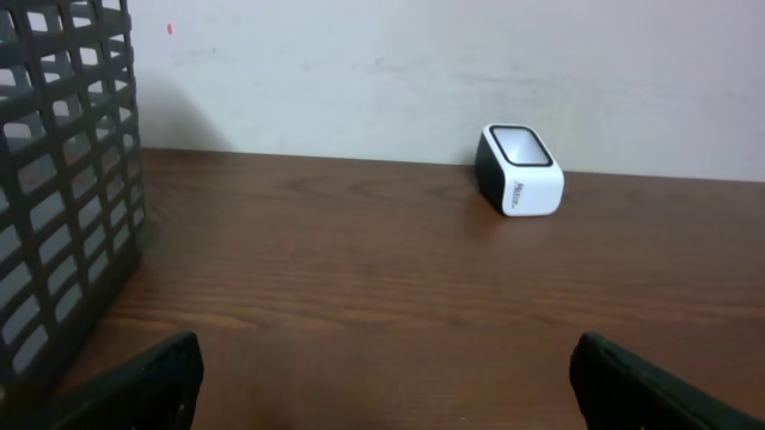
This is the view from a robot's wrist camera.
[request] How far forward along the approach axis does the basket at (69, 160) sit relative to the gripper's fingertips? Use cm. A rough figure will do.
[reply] 15 centimeters
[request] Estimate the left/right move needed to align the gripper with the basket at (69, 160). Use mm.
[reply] left: 186 millimeters
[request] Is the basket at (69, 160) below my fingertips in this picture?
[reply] no
